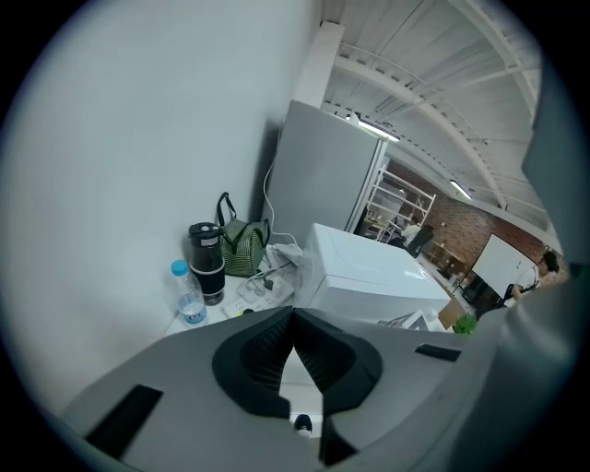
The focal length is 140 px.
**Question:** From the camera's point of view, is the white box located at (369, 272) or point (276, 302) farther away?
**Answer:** point (276, 302)

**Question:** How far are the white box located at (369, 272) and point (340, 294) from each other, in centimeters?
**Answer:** about 11.6 cm

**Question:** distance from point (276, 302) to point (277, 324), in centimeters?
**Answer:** about 38.9 cm

